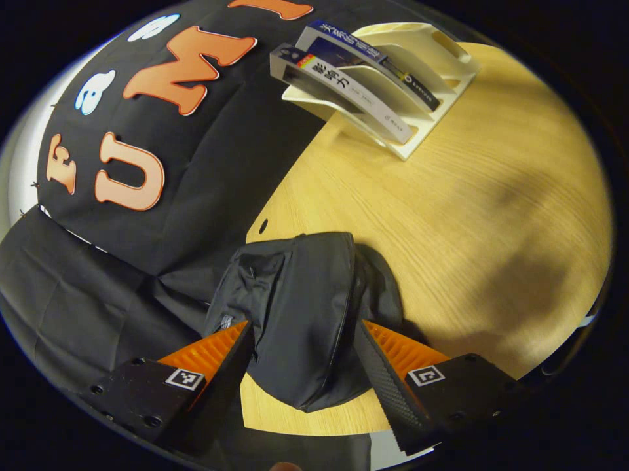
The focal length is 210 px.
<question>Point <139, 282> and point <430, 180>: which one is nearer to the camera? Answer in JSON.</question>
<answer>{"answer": "point <430, 180>"}</answer>
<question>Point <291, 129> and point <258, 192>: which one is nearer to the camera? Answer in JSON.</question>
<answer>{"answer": "point <291, 129>"}</answer>
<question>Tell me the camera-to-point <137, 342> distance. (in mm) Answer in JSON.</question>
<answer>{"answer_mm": 564}</answer>
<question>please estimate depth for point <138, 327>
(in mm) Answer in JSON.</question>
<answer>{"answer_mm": 610}</answer>
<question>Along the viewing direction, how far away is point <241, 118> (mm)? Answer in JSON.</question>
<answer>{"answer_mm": 559}</answer>
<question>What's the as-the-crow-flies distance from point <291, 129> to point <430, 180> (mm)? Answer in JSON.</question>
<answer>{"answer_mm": 580}</answer>
